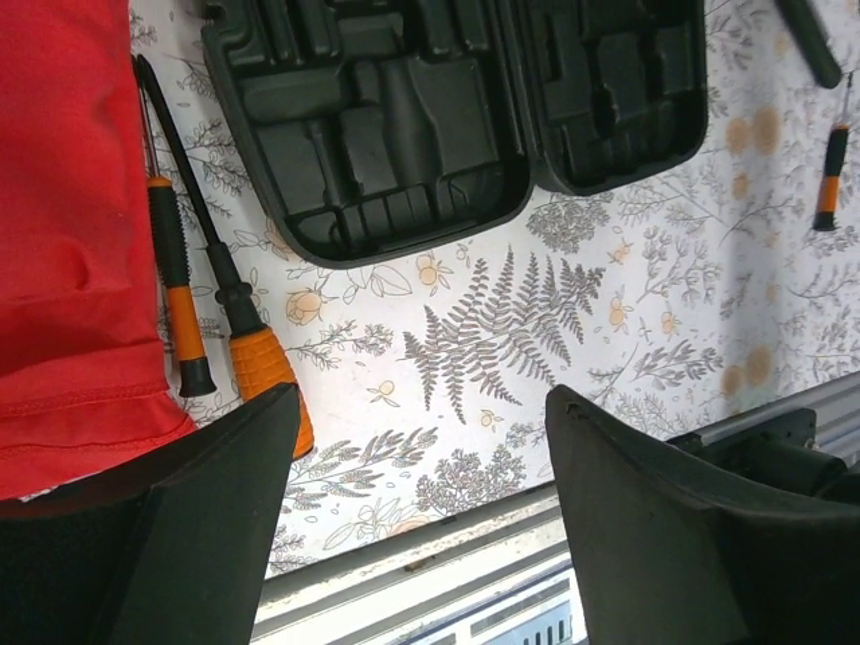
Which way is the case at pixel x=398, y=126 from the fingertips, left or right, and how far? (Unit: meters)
0.013 meters to the left
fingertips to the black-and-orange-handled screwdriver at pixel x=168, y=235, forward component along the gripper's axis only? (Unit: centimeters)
approximately 8.9 centimeters
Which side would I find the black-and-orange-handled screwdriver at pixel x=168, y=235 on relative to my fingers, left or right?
left
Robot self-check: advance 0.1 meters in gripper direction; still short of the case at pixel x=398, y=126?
yes
